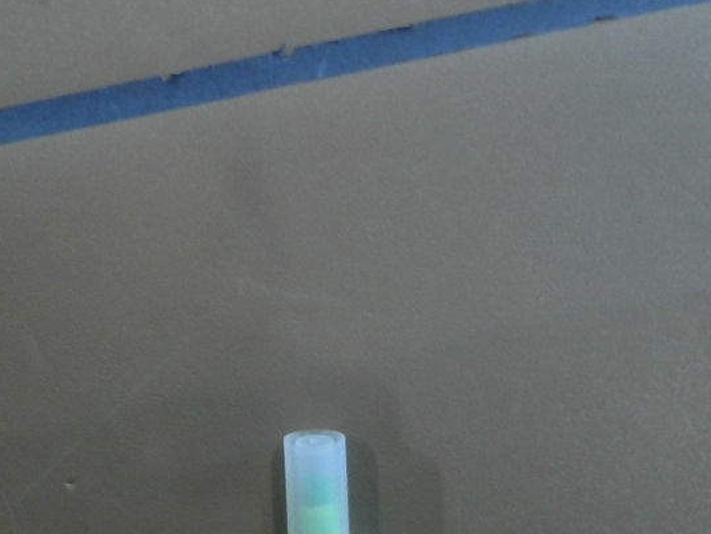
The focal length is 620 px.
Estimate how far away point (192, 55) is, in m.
0.17
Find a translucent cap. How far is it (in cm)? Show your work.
Position in the image: (316, 453)
Edge pixels: (286, 483), (346, 481)
Size in the image = sqrt((346 - 286)^2 + (483 - 481)^2) = 60 px
Real size ≈ 1.5 cm
Depth = focal length * real size / size in the image = 620 * 1.5 / 60 = 15.5 cm
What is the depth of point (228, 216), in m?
0.17
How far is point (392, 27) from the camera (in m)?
0.17
